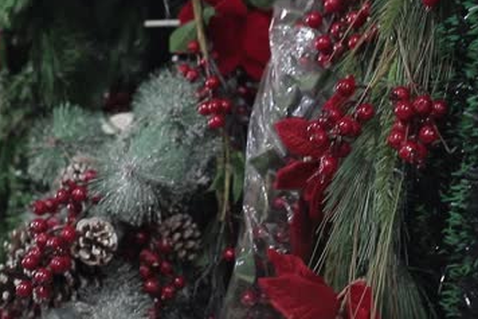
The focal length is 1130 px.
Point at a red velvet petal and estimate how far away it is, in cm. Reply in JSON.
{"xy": [301, 232], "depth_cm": 102.3}
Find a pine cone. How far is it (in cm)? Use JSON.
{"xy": [96, 241], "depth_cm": 107.1}
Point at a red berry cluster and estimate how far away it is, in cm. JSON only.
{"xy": [343, 16], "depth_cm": 103.8}
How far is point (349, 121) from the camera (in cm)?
94.4
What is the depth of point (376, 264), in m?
0.94
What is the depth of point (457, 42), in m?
0.94
